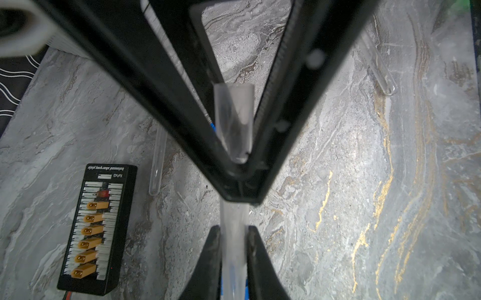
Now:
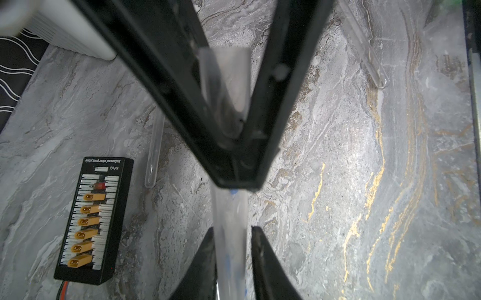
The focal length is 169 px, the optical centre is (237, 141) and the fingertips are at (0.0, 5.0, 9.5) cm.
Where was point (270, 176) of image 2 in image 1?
[277, 185]
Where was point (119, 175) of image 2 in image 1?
[123, 183]
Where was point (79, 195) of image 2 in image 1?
[82, 203]
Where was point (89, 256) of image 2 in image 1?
[93, 266]
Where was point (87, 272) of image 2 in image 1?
[91, 283]
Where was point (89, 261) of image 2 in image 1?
[93, 271]
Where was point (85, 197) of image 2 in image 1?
[89, 206]
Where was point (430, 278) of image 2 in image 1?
[440, 290]
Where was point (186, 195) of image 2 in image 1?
[191, 203]
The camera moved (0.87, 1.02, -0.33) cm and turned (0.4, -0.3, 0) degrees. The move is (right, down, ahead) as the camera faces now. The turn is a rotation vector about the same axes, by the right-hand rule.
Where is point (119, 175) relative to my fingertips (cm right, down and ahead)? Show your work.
Same point in image 1: (123, 183)
Lens distortion: small
With the camera's turn undone = (123, 183) rotated by (-0.4, 0.3, 0) degrees = (124, 184)
Disparity in y = 184 − 175 = 9 px, too small to triangulate
Depth by eye ≈ 22.6 cm
Right of the camera ≈ -15.9 cm
Down from the camera ≈ 4.3 cm
From the fingertips = (right, down, depth) − fingertips = (-15.9, 4.3, 22.6) − (0.0, 5.0, 9.5) = (-15.9, -0.7, 13.1) cm
Is that point where the fingertips would close? no
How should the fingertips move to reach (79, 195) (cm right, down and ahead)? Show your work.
Same point in image 1: (82, 203)
Lens distortion: small
With the camera's turn undone = (82, 203) rotated by (-0.4, 0.3, 0) degrees = (83, 204)
Disparity in y = 204 − 195 = 9 px, too small to triangulate
Depth by eye ≈ 22.7 cm
Right of the camera ≈ -21.3 cm
Down from the camera ≈ 6.9 cm
From the fingertips = (right, down, depth) − fingertips = (-21.3, 6.9, 22.7) − (0.0, 5.0, 9.5) = (-21.3, 1.9, 13.2) cm
Is that point where the fingertips would close? no
